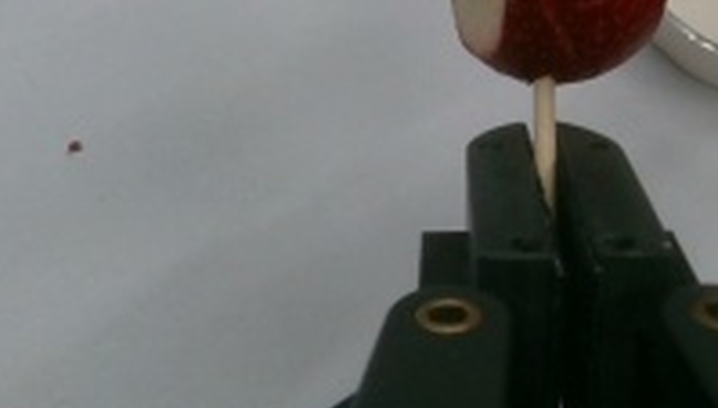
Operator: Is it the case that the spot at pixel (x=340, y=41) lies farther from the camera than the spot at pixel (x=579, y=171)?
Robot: Yes.
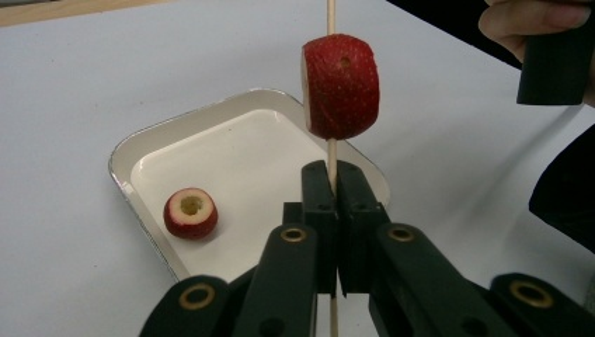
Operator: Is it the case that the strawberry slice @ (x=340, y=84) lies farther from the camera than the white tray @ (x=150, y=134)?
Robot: No.
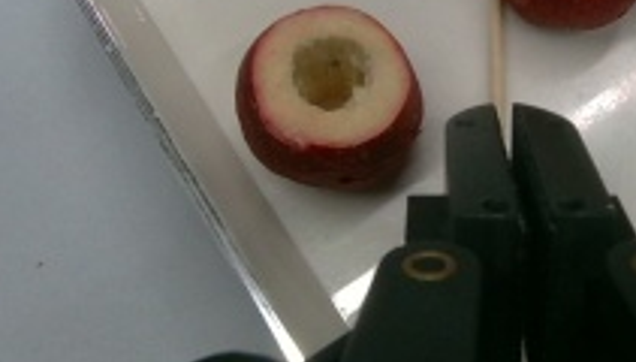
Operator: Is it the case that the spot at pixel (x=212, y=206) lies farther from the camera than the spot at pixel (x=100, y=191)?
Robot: No.
